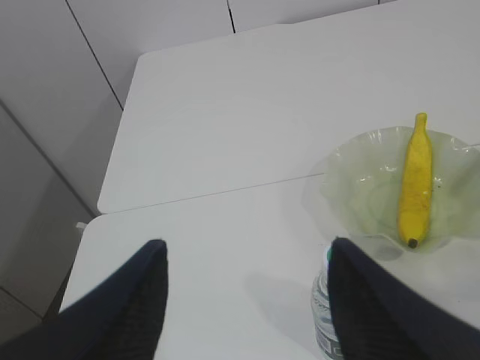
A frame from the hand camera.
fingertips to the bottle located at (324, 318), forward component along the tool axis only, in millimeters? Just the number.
157
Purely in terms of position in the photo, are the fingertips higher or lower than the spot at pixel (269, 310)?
higher
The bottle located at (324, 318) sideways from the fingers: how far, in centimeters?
7.0 right
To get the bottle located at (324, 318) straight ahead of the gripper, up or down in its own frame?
down
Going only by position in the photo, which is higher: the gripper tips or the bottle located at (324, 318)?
the gripper tips
